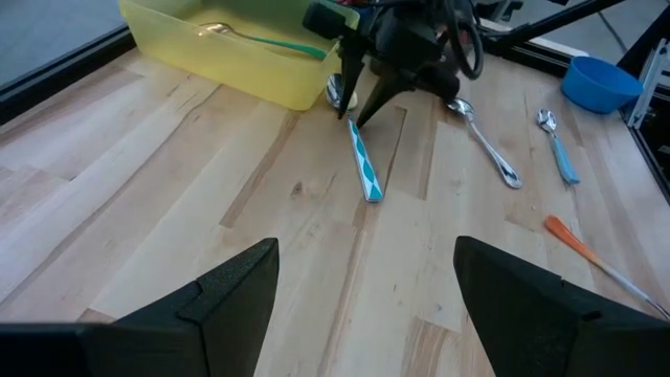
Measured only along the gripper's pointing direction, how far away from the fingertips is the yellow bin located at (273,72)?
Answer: 30.7 centimeters.
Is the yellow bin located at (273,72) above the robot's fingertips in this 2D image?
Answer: Yes.
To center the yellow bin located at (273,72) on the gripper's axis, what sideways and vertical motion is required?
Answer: Left by 8.4 centimeters and up by 5.1 centimeters.
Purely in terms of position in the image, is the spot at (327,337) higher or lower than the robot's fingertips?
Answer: Lower.
